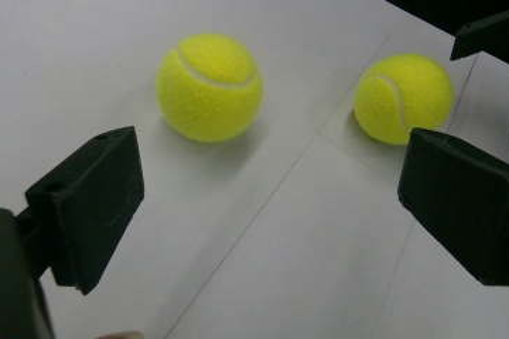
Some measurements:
- In this picture, how far from the camera is the tennis ball seen at (208, 78) (cm)? Answer in JSON.
- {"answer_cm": 16.5}
- Edge to edge, how wide is the tennis ball seen at (208, 78) (cm)? Answer in JSON.
- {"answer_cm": 6.2}
